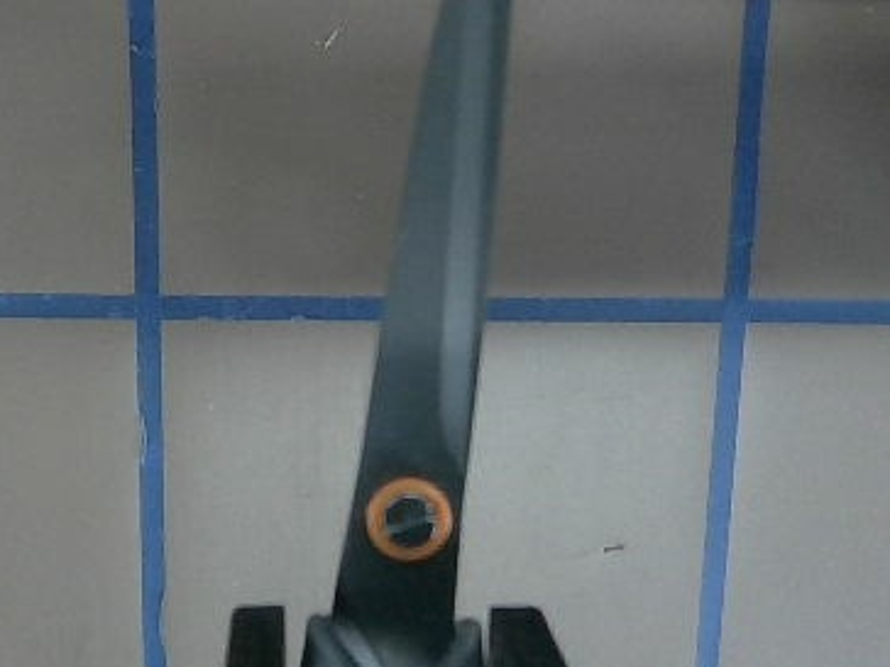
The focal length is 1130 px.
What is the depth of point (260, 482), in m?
0.477
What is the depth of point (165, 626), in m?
0.487
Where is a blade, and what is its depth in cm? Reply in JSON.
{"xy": [402, 533], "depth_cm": 14.5}
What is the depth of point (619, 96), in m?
0.454
